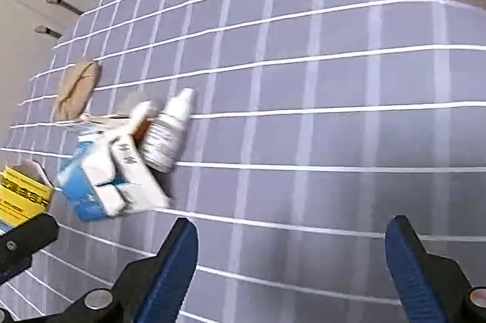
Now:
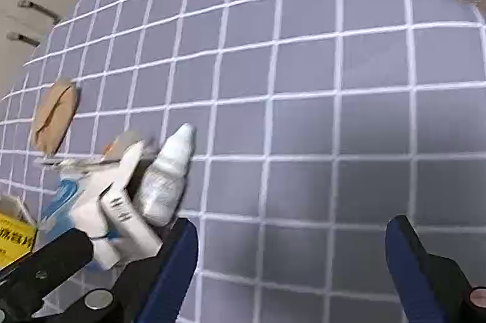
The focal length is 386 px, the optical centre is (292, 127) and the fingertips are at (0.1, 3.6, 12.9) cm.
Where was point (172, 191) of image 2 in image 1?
[173, 142]
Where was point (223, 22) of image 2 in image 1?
[224, 5]
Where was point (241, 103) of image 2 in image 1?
[236, 70]
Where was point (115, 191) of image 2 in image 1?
[122, 139]
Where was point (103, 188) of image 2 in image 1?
[113, 137]
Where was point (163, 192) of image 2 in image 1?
[165, 142]
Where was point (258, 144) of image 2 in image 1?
[245, 105]
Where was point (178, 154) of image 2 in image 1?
[180, 112]
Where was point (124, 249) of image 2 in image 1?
[128, 195]
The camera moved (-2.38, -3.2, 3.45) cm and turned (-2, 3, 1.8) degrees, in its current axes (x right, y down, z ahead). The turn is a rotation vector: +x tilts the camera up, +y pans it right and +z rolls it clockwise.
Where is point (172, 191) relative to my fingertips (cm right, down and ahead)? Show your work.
Same point in image 1: (173, 142)
Lens distortion: small
Corrected for the turn = (173, 142) rotated by (2, -3, -1.8) degrees = (151, 133)
Shift in y = 133 - 191 = -58 px
Pixels from centre = 133 - 127 = 6 px
Depth = (focal length · move down - pixels from centre · move ahead) / shift = (386 · (-3.2) - 6 · 3.45) / (-58) = (-1235.2 - 20.7) / (-58) = -1255.9 / (-58) = 21.7 cm
Right of the camera ≈ -7.0 cm
Down from the camera ≈ 3.8 cm
From the fingertips = (right, down, depth) - fingertips = (-7.0, 3.8, 21.7) - (0.1, 3.6, 12.9) = (-7.1, 0.2, 8.8) cm
Between the fingers? no
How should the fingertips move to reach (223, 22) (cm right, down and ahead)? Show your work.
Same point in image 1: (224, 5)
Lens distortion: too large to triangulate
Depth ≈ 23.7 cm
Right of the camera ≈ -4.4 cm
Down from the camera ≈ -6.7 cm
From the fingertips = (right, down, depth) - fingertips = (-4.4, -6.7, 23.7) - (0.1, 3.6, 12.9) = (-4.5, -10.3, 10.8) cm
Between the fingers? no
